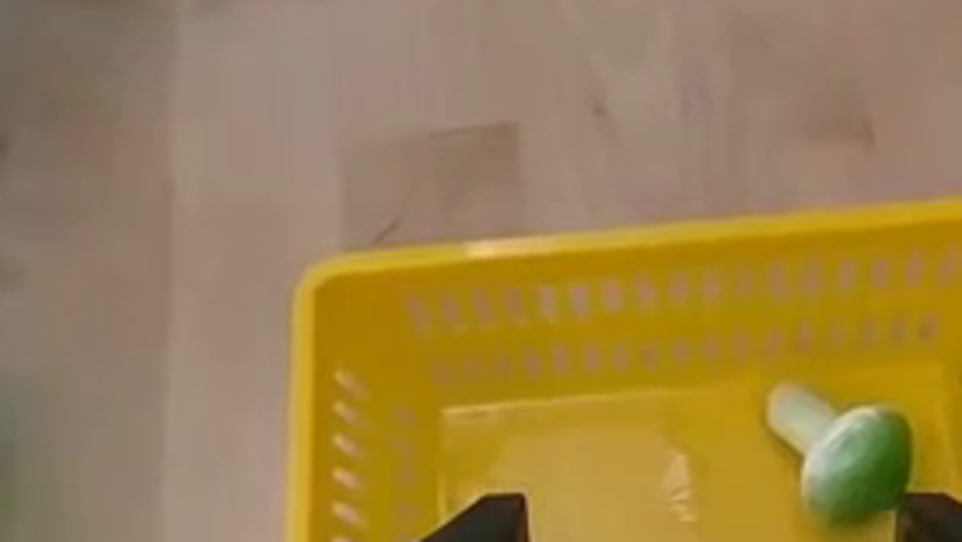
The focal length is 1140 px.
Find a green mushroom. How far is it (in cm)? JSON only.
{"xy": [858, 445], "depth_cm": 23.3}
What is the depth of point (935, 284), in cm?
24.0
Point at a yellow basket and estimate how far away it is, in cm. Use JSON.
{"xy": [547, 368], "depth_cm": 26.2}
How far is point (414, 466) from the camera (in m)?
0.26
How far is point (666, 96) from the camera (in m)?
0.30
